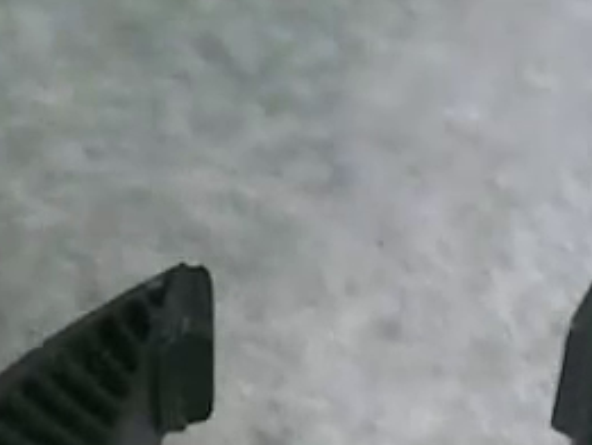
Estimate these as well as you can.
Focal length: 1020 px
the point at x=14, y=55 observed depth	18.8 centimeters
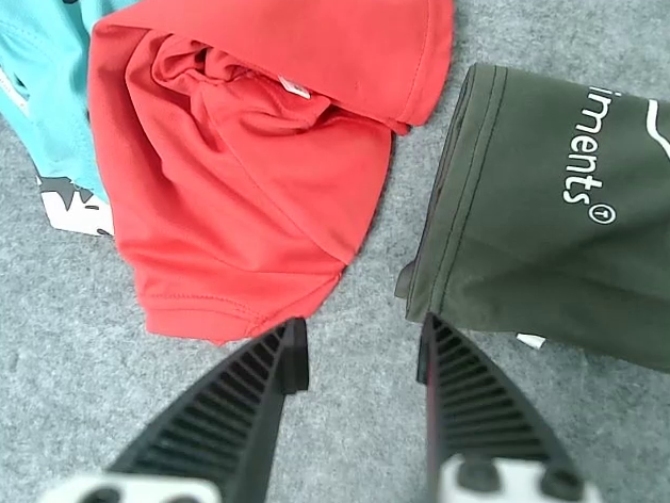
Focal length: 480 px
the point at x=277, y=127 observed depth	23.7 centimeters
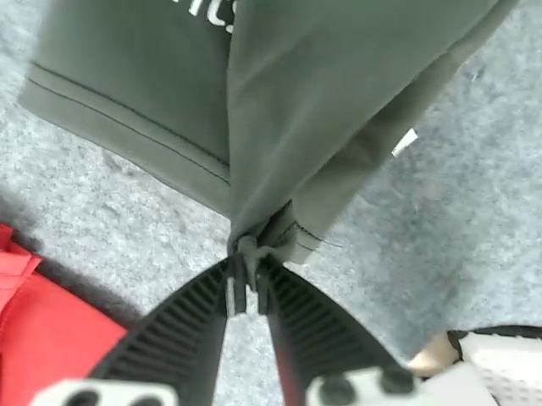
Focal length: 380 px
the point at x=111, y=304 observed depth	22.3 centimeters
